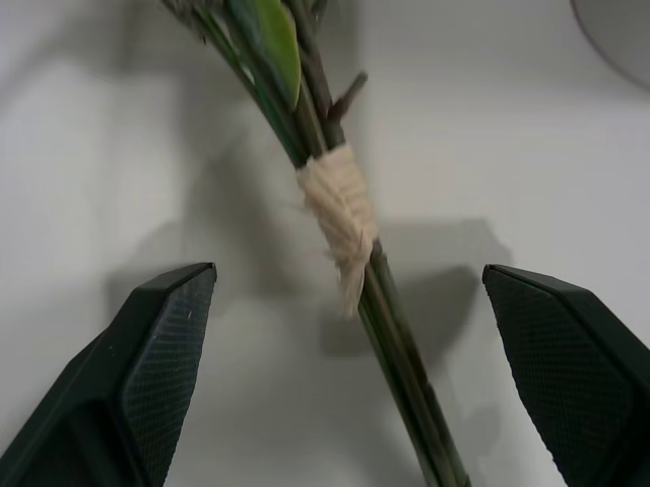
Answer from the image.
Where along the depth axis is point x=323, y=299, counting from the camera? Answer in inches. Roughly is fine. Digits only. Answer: 4
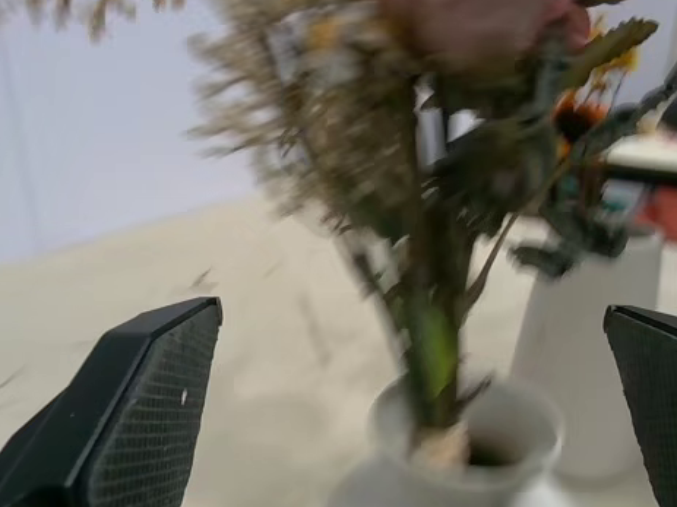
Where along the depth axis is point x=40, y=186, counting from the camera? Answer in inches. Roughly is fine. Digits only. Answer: 24
